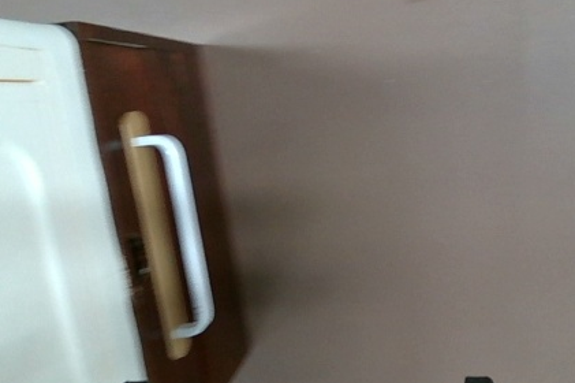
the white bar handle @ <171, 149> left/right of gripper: Left.
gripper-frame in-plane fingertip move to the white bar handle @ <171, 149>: Left 0.13 metres; up 0.04 metres.
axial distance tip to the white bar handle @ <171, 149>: 0.30 metres.
